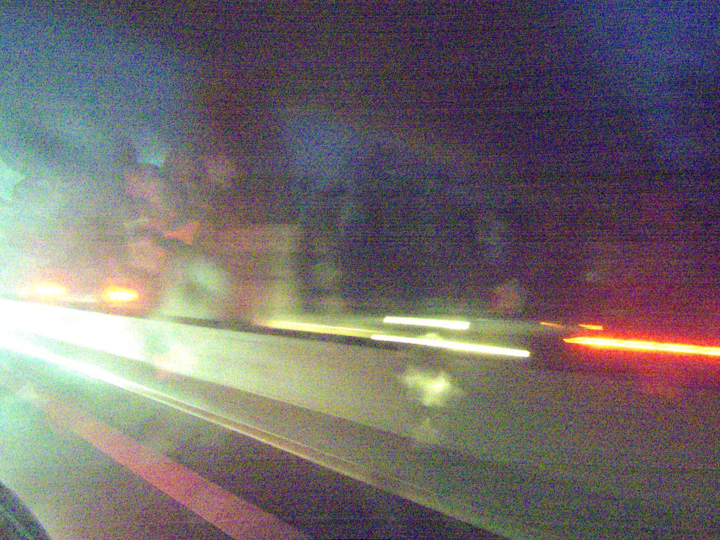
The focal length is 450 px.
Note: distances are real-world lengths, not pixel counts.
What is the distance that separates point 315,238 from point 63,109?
162 feet

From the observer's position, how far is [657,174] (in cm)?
1908

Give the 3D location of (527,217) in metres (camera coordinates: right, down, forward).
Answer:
(15.30, -4.69, 41.32)

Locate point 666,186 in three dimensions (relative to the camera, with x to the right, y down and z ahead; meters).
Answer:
(14.44, -3.83, 21.31)

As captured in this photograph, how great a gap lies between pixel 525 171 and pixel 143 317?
1119 cm

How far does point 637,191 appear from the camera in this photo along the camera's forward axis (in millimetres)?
21718

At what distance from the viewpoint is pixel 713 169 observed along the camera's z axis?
122ft

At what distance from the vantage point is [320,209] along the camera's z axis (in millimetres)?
49597

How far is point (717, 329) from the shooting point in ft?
18.2

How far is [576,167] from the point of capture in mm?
17352

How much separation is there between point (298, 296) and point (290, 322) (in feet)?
89.5

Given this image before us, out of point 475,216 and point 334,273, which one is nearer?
point 475,216

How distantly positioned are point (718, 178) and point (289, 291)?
4134cm

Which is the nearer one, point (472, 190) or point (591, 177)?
point (591, 177)

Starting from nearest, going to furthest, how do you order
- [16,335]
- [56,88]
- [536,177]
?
[56,88], [16,335], [536,177]

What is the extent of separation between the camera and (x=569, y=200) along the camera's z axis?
17.9m

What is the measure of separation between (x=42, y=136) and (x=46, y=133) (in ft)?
0.40

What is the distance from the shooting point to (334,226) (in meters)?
56.6

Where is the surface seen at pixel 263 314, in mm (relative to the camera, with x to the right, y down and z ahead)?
(-1332, 591, 6140)

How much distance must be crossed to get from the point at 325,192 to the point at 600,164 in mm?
35630

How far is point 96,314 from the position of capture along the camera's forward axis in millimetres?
7432

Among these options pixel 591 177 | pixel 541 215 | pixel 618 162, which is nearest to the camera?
pixel 618 162

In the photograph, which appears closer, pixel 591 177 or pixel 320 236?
pixel 591 177
